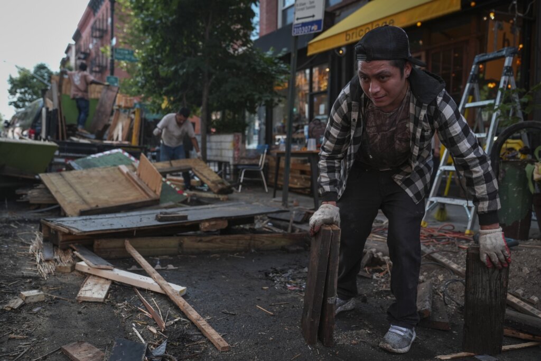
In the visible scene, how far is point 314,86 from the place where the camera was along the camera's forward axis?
12.9 metres

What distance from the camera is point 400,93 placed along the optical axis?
241 centimetres

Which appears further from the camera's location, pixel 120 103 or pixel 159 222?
pixel 120 103

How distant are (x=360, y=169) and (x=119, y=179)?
16.3ft

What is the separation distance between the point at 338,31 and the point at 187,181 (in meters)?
4.53

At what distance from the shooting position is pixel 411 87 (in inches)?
94.8

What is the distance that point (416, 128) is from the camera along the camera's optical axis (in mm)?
2443

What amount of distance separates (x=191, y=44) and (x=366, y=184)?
9.64m

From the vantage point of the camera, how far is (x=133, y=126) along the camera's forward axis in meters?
10.7

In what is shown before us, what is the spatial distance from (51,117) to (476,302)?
9.52 metres

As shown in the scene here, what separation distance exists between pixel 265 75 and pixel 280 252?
7468 mm

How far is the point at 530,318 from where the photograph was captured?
9.35 feet

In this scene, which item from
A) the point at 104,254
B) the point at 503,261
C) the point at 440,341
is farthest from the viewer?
the point at 104,254

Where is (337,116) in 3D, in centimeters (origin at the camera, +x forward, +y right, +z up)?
(266, 42, 40)

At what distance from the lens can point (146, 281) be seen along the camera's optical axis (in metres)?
3.45

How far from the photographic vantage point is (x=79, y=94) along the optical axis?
1129 centimetres

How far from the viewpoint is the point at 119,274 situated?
354cm

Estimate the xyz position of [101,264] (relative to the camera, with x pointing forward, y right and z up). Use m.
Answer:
(3.68, -1.46, -0.73)

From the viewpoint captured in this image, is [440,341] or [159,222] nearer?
[440,341]

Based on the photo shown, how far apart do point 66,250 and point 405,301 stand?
3.27 meters

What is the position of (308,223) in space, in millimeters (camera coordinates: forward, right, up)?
(5770, 511, -586)

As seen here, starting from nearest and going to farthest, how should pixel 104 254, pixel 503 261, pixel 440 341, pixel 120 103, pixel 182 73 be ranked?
pixel 503 261, pixel 440 341, pixel 104 254, pixel 182 73, pixel 120 103

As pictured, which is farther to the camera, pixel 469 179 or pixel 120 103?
pixel 120 103
